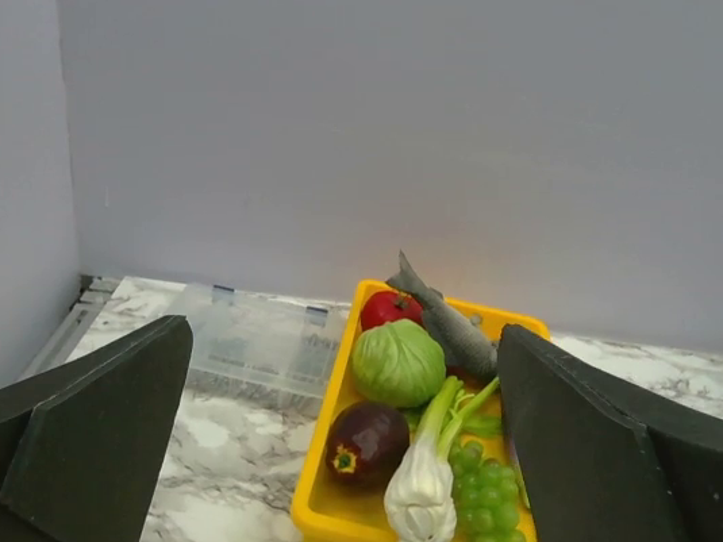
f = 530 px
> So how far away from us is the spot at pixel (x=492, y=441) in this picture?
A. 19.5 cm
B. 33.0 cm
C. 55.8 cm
C
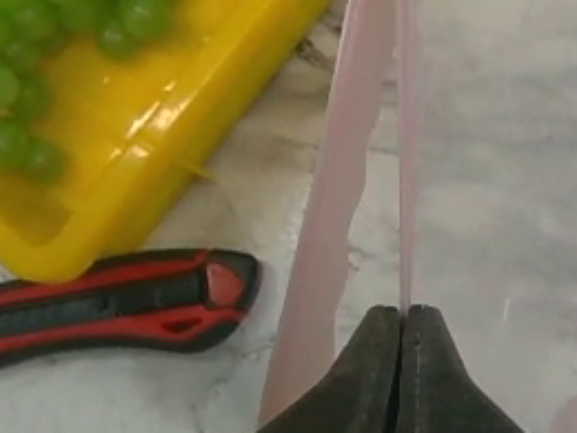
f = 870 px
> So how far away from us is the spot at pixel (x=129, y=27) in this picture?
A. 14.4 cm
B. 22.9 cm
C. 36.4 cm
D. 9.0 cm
C
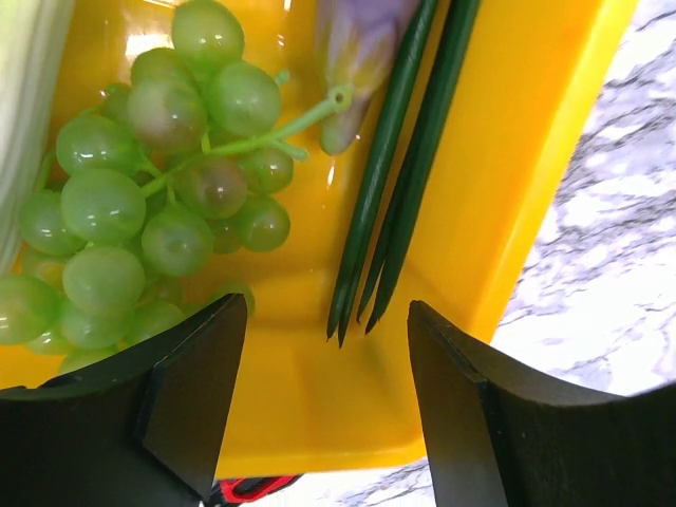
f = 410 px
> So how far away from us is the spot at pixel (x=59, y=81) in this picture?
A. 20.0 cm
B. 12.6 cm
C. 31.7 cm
B
